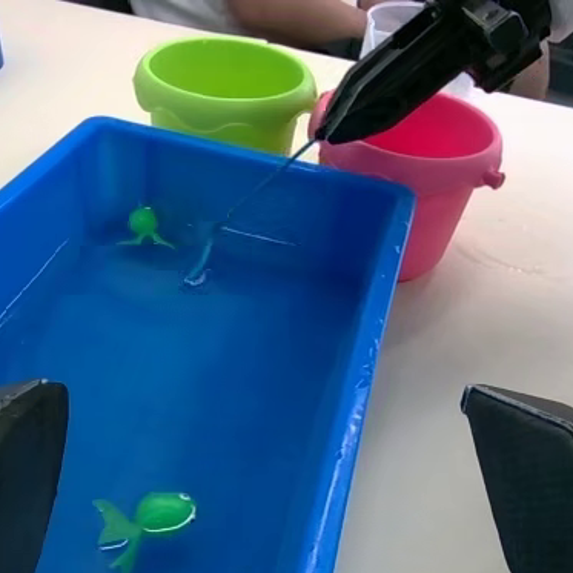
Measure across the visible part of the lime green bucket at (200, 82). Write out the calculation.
Actual span: about 11.0 cm
Edges: (135, 68), (312, 107)
Span in the image = sqrt((312 - 135)^2 + (107 - 68)^2) = 181 px
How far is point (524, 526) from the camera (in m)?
0.082
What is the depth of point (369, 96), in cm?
28.8
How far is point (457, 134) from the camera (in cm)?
35.8
